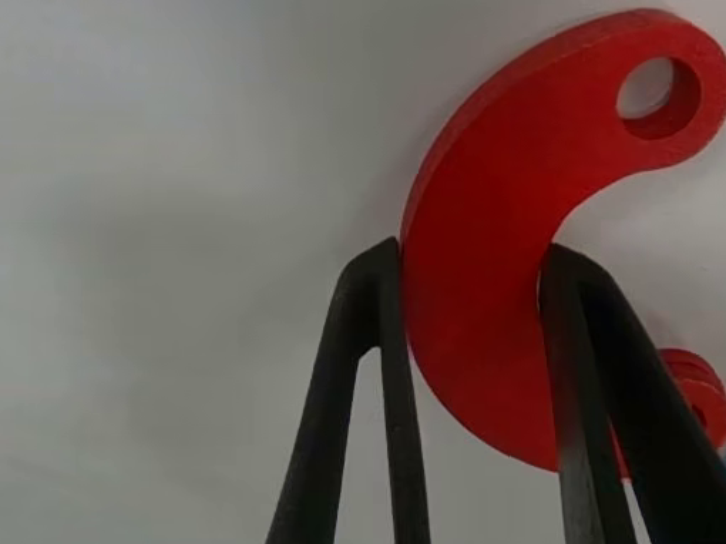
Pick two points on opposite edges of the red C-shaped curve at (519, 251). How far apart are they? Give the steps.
Real span ≈ 6.1 cm
Edges: (445, 405), (636, 10)
Span in the image = sqrt((636 - 445)^2 + (405 - 10)^2) = 439 px
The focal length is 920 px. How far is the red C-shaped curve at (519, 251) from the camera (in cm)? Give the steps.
Distance = focal length * real span / span in the image = 920 * 6.1 / 439 = 12.8 cm
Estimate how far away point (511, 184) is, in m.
0.12
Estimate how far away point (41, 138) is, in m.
0.14
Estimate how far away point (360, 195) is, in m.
0.14
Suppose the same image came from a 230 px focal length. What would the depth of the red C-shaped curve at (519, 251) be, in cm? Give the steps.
Distance = focal length * real span / span in the image = 230 * 6.1 / 439 = 3.2 cm
